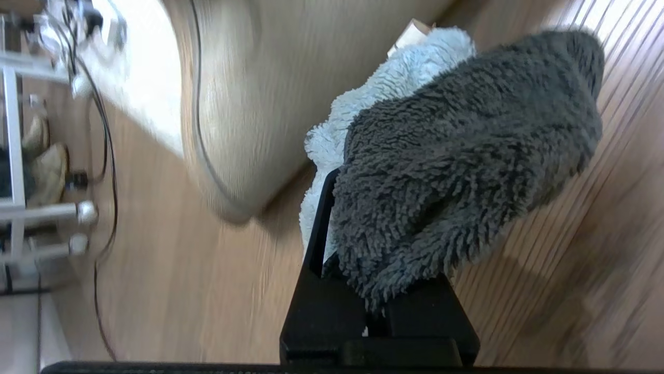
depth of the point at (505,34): 22 centimetres
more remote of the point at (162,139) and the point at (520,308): the point at (162,139)
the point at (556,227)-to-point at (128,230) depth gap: 48 centimetres
